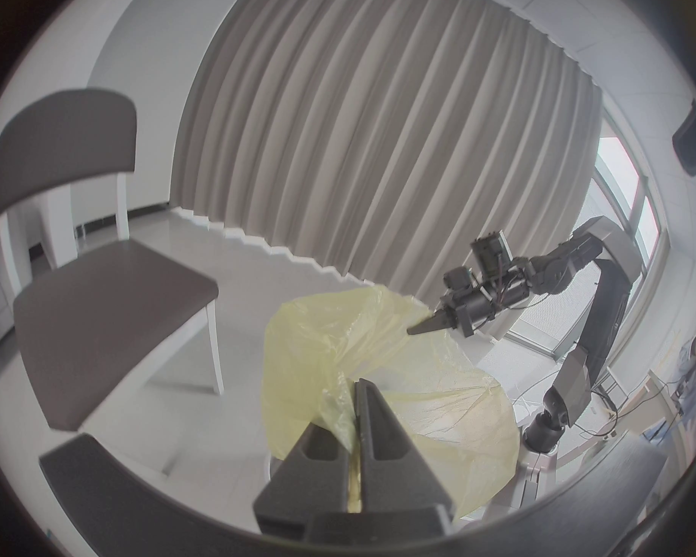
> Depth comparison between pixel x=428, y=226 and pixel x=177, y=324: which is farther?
pixel x=428, y=226
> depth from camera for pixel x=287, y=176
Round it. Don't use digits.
forty-nine inches
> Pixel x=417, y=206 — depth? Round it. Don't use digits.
fifty inches
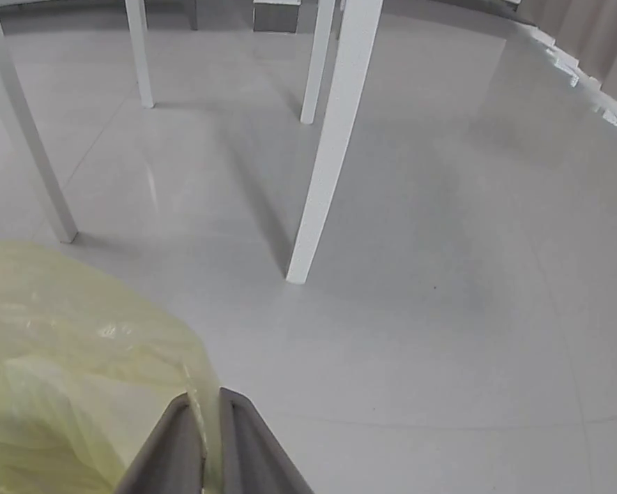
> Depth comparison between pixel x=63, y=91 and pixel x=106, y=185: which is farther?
pixel x=63, y=91
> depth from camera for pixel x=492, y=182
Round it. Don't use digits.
twenty-seven inches
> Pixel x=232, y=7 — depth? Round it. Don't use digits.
forty-five inches
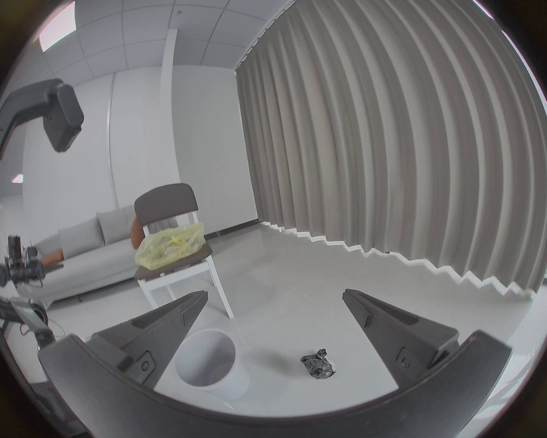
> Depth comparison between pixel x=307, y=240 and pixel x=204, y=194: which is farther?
pixel x=204, y=194
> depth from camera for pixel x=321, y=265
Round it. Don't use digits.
forty-four inches
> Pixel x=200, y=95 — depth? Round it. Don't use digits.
sixty-nine inches
